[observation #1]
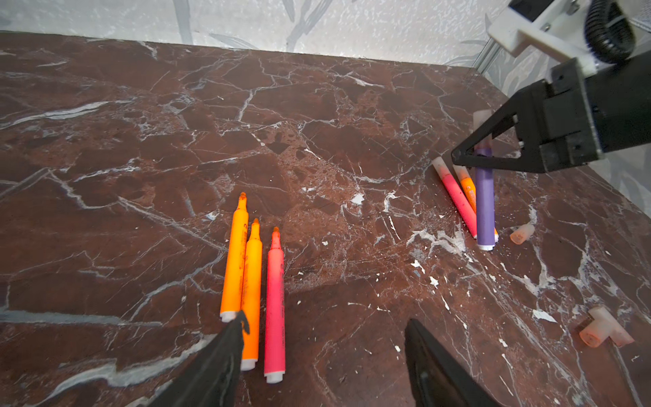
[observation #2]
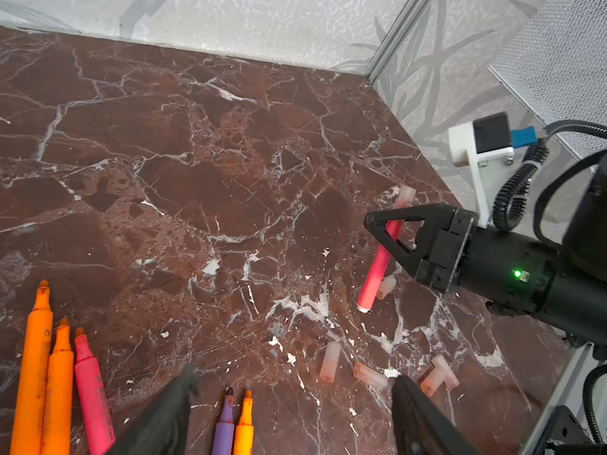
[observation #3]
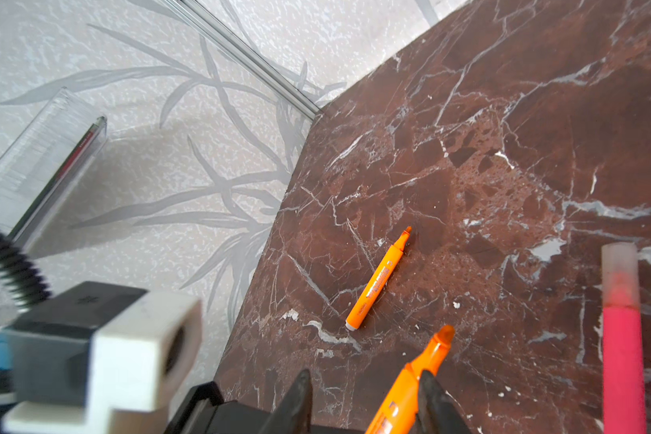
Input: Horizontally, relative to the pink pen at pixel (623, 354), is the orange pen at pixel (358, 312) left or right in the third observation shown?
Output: left
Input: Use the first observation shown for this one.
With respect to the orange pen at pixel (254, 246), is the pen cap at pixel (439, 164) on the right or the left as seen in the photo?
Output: right
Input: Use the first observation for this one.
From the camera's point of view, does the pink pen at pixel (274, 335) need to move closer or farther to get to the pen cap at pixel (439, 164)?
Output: farther
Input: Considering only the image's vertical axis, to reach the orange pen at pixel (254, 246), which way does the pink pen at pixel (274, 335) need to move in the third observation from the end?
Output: up
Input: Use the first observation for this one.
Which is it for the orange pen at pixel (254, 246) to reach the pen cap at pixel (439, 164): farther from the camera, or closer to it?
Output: farther
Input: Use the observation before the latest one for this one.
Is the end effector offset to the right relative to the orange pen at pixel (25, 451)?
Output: yes
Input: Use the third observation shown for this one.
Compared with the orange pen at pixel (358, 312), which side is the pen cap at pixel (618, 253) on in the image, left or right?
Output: right
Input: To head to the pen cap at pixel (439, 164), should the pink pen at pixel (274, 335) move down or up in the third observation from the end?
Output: up
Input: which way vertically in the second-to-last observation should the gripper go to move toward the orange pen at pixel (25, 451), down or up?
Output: down
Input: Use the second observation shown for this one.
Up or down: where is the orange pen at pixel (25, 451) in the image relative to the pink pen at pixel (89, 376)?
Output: down
